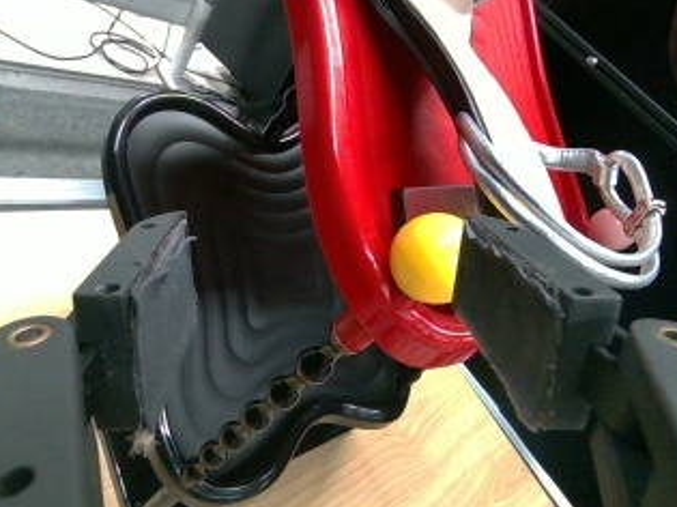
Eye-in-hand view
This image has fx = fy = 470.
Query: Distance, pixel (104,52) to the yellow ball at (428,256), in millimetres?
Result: Looks like 2041 mm.
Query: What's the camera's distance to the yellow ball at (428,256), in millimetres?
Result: 159 mm, roughly.
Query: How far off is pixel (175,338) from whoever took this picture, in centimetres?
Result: The depth is 9.1 cm.
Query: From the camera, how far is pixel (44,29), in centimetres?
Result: Estimated at 164.8 cm.
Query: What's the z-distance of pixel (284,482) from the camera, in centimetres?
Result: 44.7 cm, roughly.
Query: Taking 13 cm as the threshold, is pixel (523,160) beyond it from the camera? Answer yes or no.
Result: Yes.
